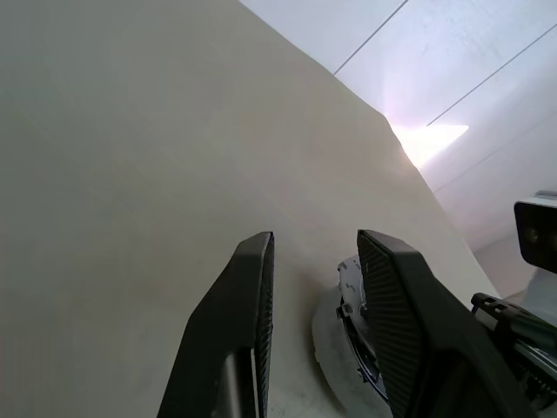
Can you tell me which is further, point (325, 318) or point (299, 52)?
point (299, 52)

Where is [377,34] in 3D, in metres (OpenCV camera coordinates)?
(0.190, -0.341, 0.650)

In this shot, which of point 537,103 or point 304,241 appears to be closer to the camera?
point 304,241

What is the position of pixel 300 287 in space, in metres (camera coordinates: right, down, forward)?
(0.015, 0.052, 0.230)

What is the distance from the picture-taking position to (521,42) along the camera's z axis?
750 mm

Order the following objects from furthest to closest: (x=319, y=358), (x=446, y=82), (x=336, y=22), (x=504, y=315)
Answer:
1. (x=446, y=82)
2. (x=336, y=22)
3. (x=319, y=358)
4. (x=504, y=315)

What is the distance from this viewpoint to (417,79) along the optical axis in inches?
30.12

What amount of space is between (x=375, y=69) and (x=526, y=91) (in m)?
0.45

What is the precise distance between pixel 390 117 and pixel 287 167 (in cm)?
60.9

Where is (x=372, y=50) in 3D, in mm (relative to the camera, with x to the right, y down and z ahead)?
(186, -322, 675)

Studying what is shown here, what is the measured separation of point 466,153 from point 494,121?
0.11 meters

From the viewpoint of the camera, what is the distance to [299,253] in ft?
0.83

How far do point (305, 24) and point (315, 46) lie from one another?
0.160ft

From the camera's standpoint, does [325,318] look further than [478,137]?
No

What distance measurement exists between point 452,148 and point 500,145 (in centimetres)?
15.8

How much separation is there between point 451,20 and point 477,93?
24.0cm

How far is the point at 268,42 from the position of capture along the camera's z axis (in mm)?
521

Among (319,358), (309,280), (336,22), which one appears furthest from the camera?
(336,22)

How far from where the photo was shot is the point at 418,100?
813 millimetres

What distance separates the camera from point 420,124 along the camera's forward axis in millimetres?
874

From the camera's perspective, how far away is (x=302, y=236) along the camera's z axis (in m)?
0.27

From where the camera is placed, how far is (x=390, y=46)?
2.227ft

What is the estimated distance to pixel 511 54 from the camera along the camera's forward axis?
770mm
